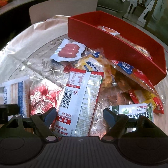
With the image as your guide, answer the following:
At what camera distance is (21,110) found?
138 millimetres

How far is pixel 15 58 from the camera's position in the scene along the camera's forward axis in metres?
0.21

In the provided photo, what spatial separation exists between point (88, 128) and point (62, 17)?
0.42m

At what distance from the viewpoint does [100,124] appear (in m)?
0.16

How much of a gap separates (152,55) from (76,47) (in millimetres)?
295

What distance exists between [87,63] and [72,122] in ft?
0.37

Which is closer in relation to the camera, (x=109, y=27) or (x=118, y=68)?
(x=118, y=68)

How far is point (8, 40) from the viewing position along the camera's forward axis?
0.912ft

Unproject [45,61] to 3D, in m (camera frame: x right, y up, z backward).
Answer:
(-0.092, 0.055, -0.216)

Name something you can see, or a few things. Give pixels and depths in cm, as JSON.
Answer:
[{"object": "table", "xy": [15, 42], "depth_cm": 23.0}, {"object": "red-and-white packet", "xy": [79, 98], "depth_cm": 15.2}]

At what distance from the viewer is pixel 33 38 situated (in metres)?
0.26

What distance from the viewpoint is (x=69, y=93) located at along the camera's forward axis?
15.8 cm

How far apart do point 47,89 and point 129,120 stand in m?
0.15

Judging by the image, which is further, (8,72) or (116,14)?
(116,14)

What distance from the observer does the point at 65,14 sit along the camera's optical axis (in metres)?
0.39

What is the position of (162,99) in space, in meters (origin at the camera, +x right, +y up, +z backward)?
(0.223, -0.042, -0.205)

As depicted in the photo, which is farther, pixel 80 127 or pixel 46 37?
pixel 46 37

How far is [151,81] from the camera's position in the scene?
19.5 centimetres
